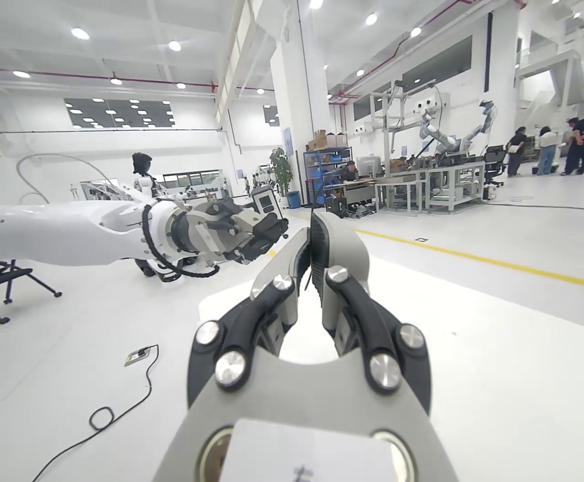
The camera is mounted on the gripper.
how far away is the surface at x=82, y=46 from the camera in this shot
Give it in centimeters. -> Around 427.6 centimeters.
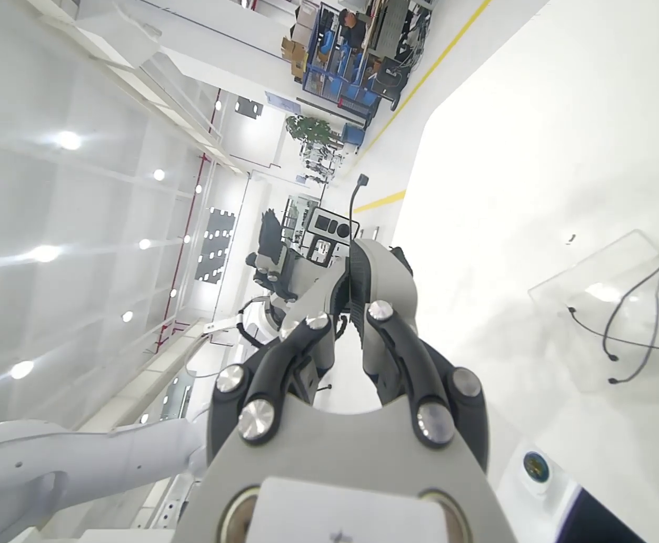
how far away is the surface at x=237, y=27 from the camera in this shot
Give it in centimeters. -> Around 382.3 centimeters.
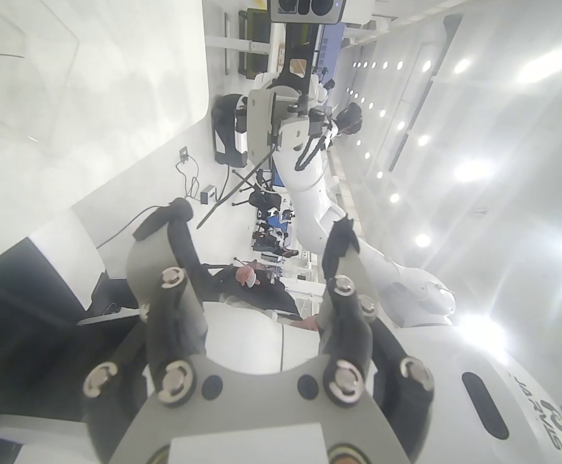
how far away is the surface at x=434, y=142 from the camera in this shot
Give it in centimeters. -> Around 496.3 centimeters.
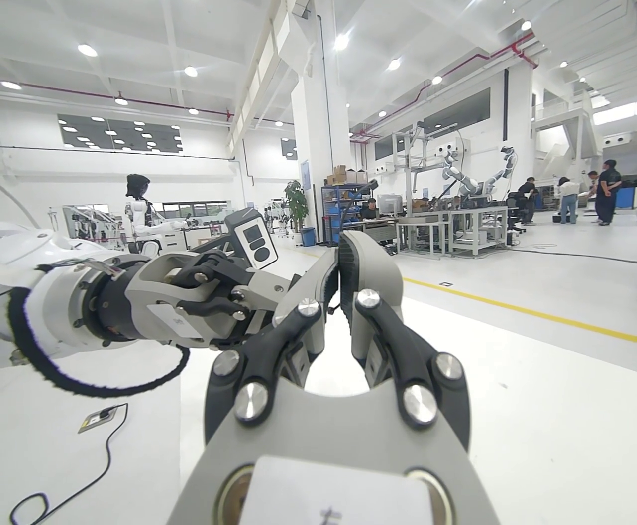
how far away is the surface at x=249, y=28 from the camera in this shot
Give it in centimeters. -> Around 429.3 centimeters.
